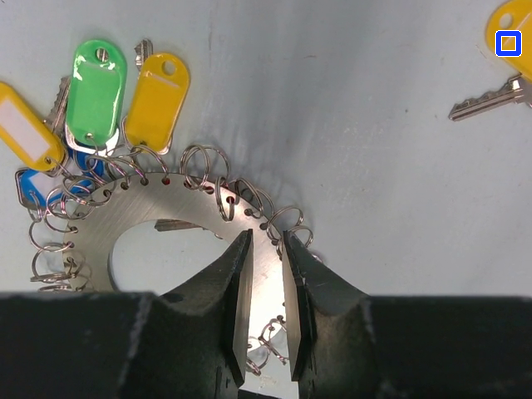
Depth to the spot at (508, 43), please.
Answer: 0.139 m.
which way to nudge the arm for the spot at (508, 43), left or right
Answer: Right.
